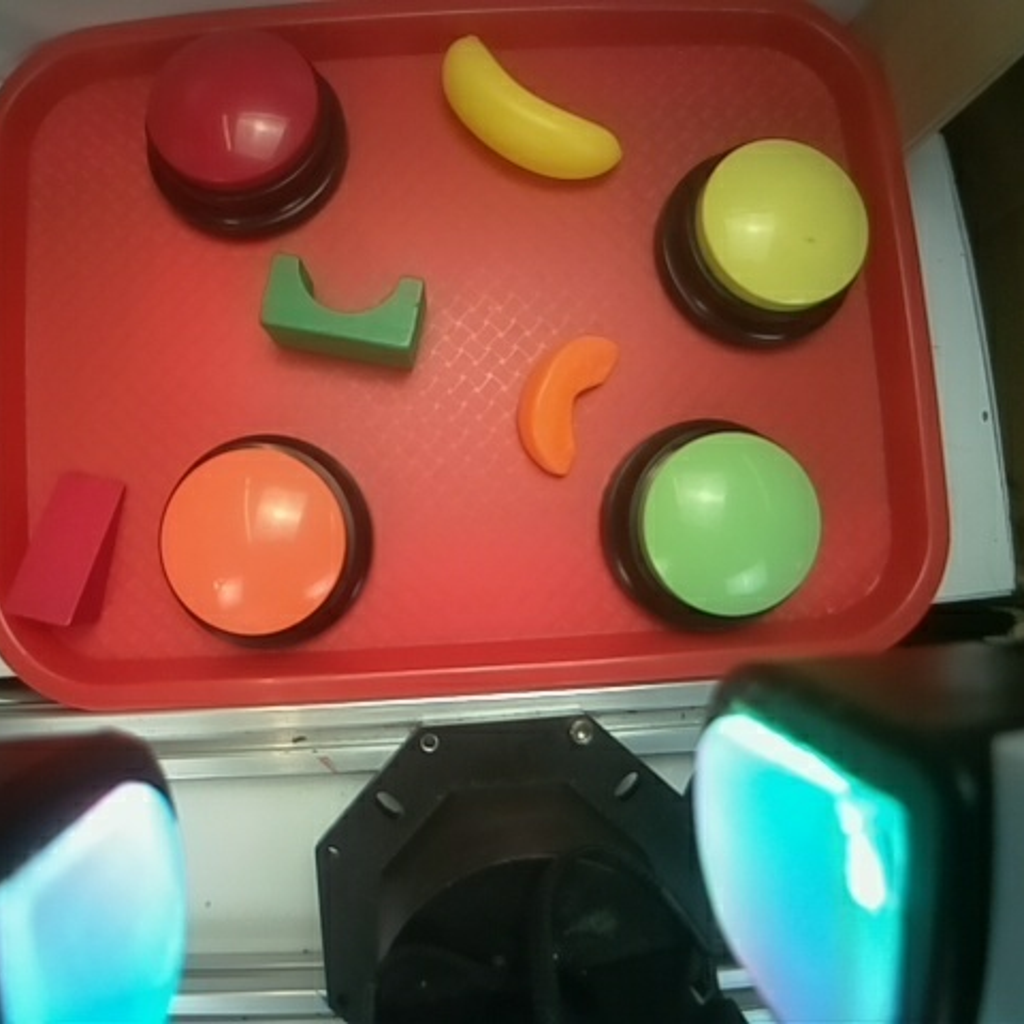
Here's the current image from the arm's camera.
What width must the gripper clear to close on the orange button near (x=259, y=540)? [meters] 0.070 m
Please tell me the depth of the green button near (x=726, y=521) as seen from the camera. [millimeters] 261 mm
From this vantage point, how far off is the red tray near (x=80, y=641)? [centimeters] 29.2 cm
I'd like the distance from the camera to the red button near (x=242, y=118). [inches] 10.7 in
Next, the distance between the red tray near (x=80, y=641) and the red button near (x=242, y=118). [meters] 0.224 m
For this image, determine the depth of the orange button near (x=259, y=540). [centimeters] 26.3 cm
